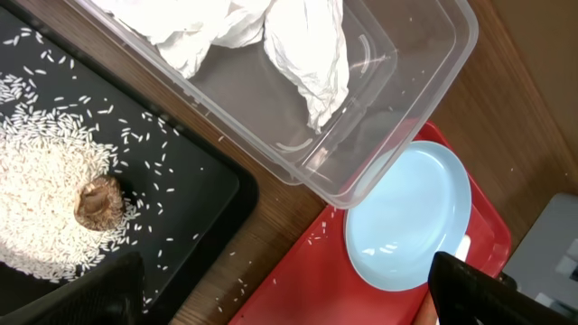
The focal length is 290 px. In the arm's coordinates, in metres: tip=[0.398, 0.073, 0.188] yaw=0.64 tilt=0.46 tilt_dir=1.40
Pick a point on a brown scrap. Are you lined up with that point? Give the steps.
Brown scrap: pixel (97, 200)
Where the gripper would land: (218, 170)
Error right in the picture: about -0.096 m
Error up in the picture: about -0.016 m
Picture right, in the arm's axes = (cos(yaw), sin(yaw)) = (cos(0.64), sin(0.64)) = (0.802, 0.597)
Picture up, in the arm's axes = (-sin(yaw), cos(yaw)) = (-0.597, 0.802)
Move = error right * picture right + error up * picture up = -0.096 * (0.802, 0.597) + (-0.016) * (-0.597, 0.802) = (-0.067, -0.070) m
Goal = tip + move = (0.398, 0.073) + (-0.067, -0.070) = (0.331, 0.003) m
Length of the move = sqrt((-0.067)^2 + (-0.070)^2) = 0.097 m
Lined up (within 0.02 m)? 0.097 >= 0.02, so no
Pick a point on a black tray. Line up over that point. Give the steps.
Black tray: pixel (199, 181)
Where the gripper would land: (218, 170)
Error right in the picture: about -0.018 m
Error up in the picture: about -0.009 m
Picture right, in the arm's axes = (cos(yaw), sin(yaw)) = (cos(0.64), sin(0.64)) = (0.802, 0.597)
Picture up, in the arm's axes = (-sin(yaw), cos(yaw)) = (-0.597, 0.802)
Move = error right * picture right + error up * picture up = -0.018 * (0.802, 0.597) + (-0.009) * (-0.597, 0.802) = (-0.009, -0.018) m
Goal = tip + move = (0.398, 0.073) + (-0.009, -0.018) = (0.389, 0.055) m
Length of the move = sqrt((-0.009)^2 + (-0.018)^2) = 0.02012 m
Lined up already (within 0.02 m)? 0.02012 >= 0.02, so no
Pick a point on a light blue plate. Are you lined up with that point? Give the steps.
Light blue plate: pixel (410, 217)
Where the gripper would land: (218, 170)
Error right in the picture: about 0.232 m
Error up in the picture: about -0.070 m
Picture right, in the arm's axes = (cos(yaw), sin(yaw)) = (cos(0.64), sin(0.64)) = (0.802, 0.597)
Picture up, in the arm's axes = (-sin(yaw), cos(yaw)) = (-0.597, 0.802)
Move = error right * picture right + error up * picture up = 0.232 * (0.802, 0.597) + (-0.070) * (-0.597, 0.802) = (0.228, 0.082) m
Goal = tip + move = (0.398, 0.073) + (0.228, 0.082) = (0.626, 0.155) m
Length of the move = sqrt(0.228^2 + 0.082^2) = 0.242 m
Lined up (within 0.02 m)? 0.242 >= 0.02, so no
